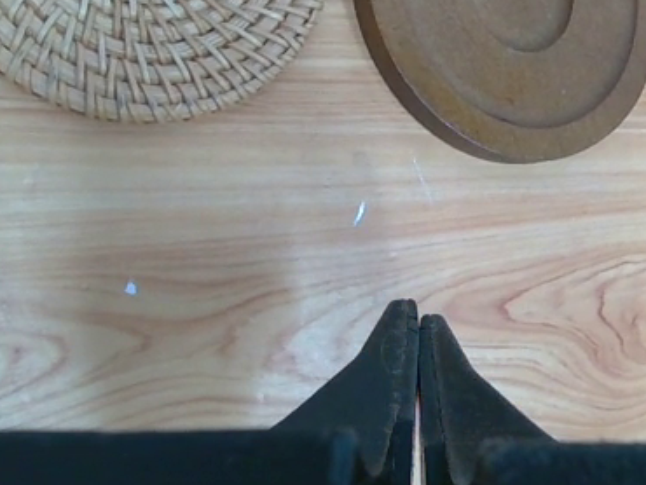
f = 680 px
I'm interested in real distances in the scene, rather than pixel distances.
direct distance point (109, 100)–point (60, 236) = 3.5 centimetres
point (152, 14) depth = 17.6 centimetres
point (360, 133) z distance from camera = 19.7 centimetres
